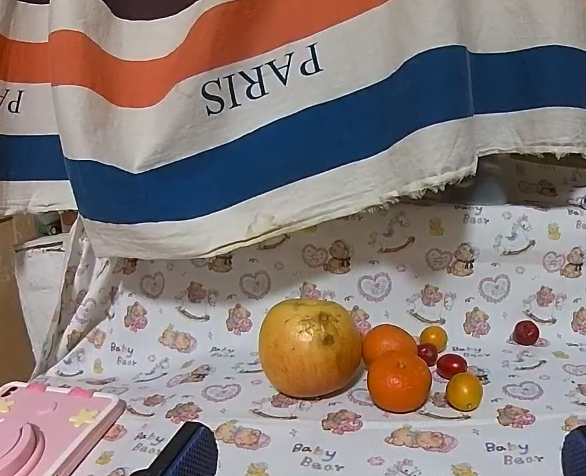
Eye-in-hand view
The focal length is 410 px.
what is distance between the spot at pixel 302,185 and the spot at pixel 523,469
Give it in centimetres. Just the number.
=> 29.2
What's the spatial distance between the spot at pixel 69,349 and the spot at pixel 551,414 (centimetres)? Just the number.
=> 53.1
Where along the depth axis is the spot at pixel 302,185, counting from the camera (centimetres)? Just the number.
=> 37.3
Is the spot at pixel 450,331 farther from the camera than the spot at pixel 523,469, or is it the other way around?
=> spot at pixel 450,331
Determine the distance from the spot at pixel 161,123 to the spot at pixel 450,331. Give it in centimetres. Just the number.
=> 37.0
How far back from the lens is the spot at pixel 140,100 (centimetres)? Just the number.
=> 41.0
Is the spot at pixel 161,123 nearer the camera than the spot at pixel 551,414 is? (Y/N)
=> N
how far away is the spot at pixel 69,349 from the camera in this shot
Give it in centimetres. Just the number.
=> 45.7
